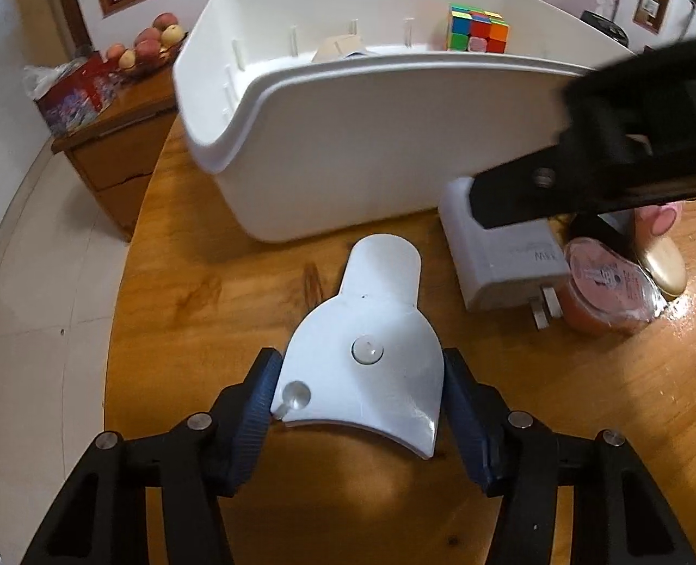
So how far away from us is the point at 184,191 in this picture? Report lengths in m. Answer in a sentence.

Looking through the camera, the point at 184,191 is about 0.178 m away.

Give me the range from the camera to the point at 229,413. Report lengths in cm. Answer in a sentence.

Seen from the camera, the point at 229,413 lies at a depth of 8.1 cm.

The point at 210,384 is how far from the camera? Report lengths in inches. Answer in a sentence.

Along the camera's viewing axis, the point at 210,384 is 4.8 in out.

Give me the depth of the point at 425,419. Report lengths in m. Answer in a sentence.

Measured from the camera, the point at 425,419 is 0.097 m away.

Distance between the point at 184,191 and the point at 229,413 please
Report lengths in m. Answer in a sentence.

A straight line from the point at 184,191 to the point at 229,413 would be 0.148 m long.

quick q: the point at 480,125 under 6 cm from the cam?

No

